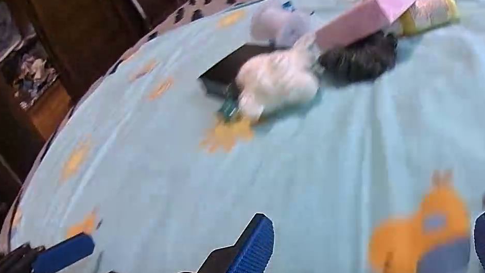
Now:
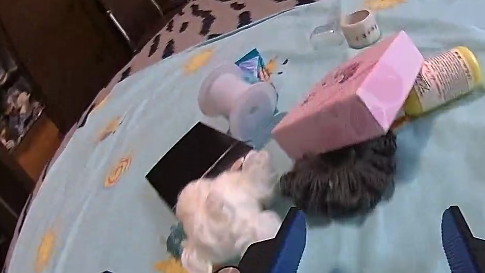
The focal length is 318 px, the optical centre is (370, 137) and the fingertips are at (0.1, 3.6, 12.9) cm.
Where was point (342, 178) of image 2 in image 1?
[361, 54]
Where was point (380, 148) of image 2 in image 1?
[387, 42]
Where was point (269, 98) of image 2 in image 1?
[305, 24]
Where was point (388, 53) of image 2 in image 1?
out of view
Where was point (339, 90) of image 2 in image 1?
[362, 2]
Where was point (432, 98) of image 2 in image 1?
[422, 20]
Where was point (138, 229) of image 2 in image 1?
[186, 116]
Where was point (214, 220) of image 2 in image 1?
[272, 71]
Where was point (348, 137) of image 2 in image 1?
[367, 28]
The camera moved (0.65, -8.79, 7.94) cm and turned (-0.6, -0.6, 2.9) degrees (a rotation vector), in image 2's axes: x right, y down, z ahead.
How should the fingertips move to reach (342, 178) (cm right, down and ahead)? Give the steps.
Same point in image 1: (361, 54)
Lens distortion: small
Without the rotation = (361, 54) rotated by (0.6, 0.6, -2.9) degrees = (360, 51)
Parallax in y = 51 - 178 = -127 px
Pixels from centre = 51 - 137 = -86 px
Depth = (focal length * move down - pixels from centre * move ahead) / parallax = (318 * (-8.79) - (-86) * 7.94) / (-127) = (-2795.22 - (-682.84)) / (-127) = -2112.38 / (-127) = 16.6 cm
Right of the camera = (x - centre x) * depth / focal length = (342 - 370) * 16.6 / 318 = -1.5 cm
Down from the camera = (y - centre y) * depth / focal length = (178 - 137) * 16.6 / 318 = 2.1 cm
From the fingertips = (right, down, depth) - fingertips = (-1.5, 2.1, 16.6) - (0.1, 3.6, 12.9) = (-1.6, -1.5, 3.7) cm
Would the fingertips close on that exact spot? no
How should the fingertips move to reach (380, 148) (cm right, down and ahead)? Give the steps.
Same point in image 1: (387, 42)
Lens distortion: small
Without the rotation = (387, 42) rotated by (0.6, 0.6, -2.9) degrees = (385, 37)
Parallax in y = 37 - 148 = -111 px
Pixels from centre = 37 - 137 = -100 px
Depth = (focal length * move down - pixels from centre * move ahead) / parallax = (318 * (-8.79) - (-100) * 7.94) / (-111) = (-2795.22 - (-794)) / (-111) = -2001.22 / (-111) = 18.0 cm
Right of the camera = (x - centre x) * depth / focal length = (380 - 370) * 18.0 / 318 = 0.6 cm
Down from the camera = (y - centre y) * depth / focal length = (148 - 137) * 18.0 / 318 = 0.6 cm
From the fingertips = (right, down, depth) - fingertips = (0.6, 0.6, 18.0) - (0.1, 3.6, 12.9) = (0.5, -3.0, 5.1) cm
Would the fingertips close on that exact spot? no
